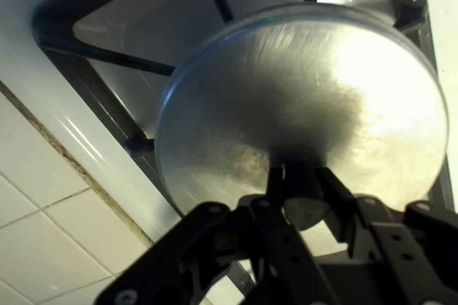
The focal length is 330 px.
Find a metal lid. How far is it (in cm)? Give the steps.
Position in the image: (222, 120)
Opposite edges: (158, 109), (445, 104)
Span in the image = sqrt((445 - 158)^2 + (109 - 104)^2) = 287 px
True span: about 13.4 cm
Distance from the camera = focal length * true span / span in the image = 330 * 13.4 / 287 = 15.4 cm
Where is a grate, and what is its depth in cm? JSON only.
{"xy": [134, 62], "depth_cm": 22.0}
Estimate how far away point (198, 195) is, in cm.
18.5
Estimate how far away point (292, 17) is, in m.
0.131
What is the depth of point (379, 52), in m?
0.137
